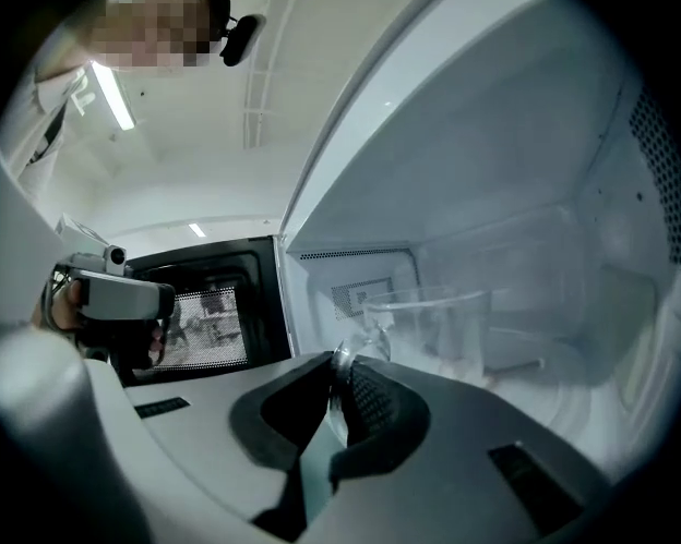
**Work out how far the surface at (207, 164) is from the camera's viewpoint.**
1.87 meters

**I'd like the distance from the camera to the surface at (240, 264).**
0.19 meters

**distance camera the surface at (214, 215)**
2.00 meters

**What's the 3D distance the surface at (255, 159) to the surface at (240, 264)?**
2.98 meters

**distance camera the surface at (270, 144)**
2.24 meters

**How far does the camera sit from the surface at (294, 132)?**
2.15 meters

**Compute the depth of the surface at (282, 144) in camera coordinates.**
2.32 meters

